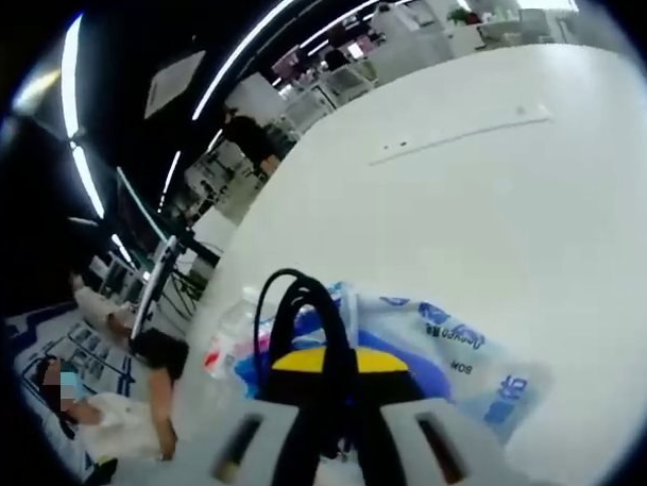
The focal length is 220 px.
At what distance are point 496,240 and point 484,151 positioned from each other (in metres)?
0.127

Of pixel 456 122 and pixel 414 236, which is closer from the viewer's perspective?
pixel 414 236

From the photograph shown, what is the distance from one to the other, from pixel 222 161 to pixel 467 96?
19.328ft

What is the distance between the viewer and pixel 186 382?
325 mm

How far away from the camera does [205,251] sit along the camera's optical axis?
2.126 feet

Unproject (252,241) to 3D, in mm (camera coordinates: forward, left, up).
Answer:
(473, 157, 3)

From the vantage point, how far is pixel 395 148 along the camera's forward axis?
1.038ft

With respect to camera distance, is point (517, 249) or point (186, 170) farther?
point (186, 170)

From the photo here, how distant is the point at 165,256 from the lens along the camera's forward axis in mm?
421

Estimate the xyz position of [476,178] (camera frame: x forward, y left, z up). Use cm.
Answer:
(17.9, -15.2, 6.7)

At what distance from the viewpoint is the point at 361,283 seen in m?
0.203

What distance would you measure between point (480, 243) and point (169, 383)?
636mm

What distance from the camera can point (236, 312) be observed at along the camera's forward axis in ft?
0.769

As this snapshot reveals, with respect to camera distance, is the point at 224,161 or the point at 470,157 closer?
the point at 470,157

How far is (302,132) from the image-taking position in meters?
2.536

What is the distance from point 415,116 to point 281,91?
223.61 inches

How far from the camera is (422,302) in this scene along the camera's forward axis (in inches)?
5.58

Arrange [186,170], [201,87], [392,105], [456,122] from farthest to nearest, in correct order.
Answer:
[186,170], [201,87], [392,105], [456,122]

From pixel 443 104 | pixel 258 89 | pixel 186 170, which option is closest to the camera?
pixel 443 104

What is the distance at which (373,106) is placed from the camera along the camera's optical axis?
55.5 centimetres

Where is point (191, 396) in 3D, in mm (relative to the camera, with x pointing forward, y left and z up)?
(283, 249, -276)

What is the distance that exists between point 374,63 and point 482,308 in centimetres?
122.0

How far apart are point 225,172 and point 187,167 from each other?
1141 mm
